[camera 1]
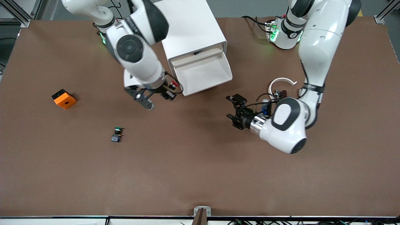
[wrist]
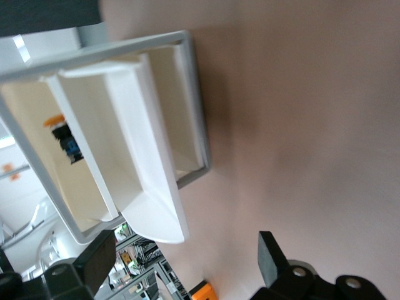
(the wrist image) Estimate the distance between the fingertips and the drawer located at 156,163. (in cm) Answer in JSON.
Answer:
{"result_cm": 18.9}
